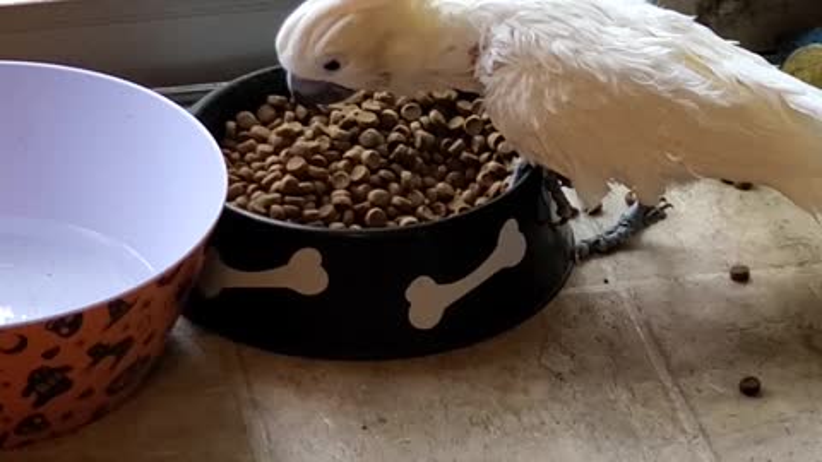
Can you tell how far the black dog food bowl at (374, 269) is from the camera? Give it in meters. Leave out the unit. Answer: 1.668
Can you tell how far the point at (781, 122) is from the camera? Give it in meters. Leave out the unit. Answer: 1.653
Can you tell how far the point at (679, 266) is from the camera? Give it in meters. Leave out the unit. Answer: 1.807
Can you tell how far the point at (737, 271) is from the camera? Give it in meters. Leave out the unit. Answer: 1.790
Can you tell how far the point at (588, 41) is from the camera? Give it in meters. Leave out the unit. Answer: 1.662
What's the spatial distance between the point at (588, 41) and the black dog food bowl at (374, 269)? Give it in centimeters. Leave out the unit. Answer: 21.7
